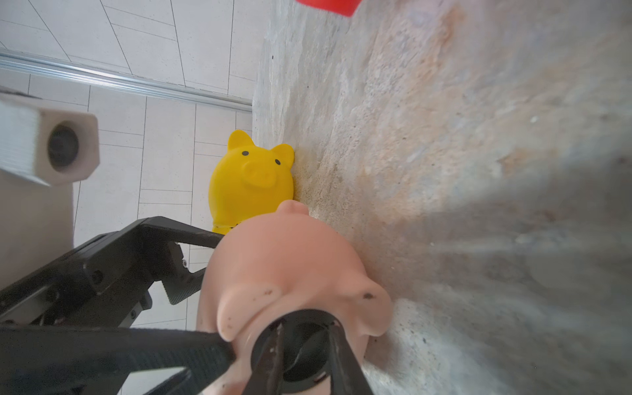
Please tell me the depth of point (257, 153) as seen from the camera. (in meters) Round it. 0.25 m
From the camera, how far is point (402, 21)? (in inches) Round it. 5 in
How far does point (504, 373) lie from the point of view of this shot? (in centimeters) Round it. 8 cm
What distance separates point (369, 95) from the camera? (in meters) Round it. 0.15 m
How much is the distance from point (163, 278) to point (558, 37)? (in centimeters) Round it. 24 cm
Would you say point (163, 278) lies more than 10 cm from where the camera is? yes
